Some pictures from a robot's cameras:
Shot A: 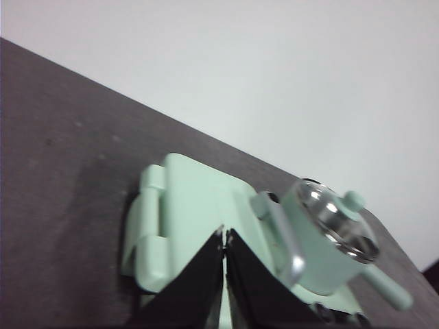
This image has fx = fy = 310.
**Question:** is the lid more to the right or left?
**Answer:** Right

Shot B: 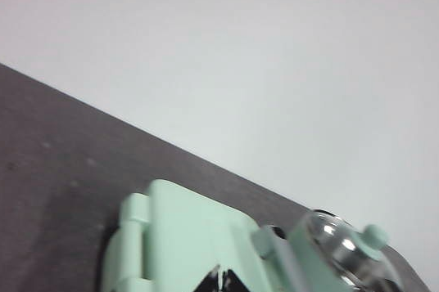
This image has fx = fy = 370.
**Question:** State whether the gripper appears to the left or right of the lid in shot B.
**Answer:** Left

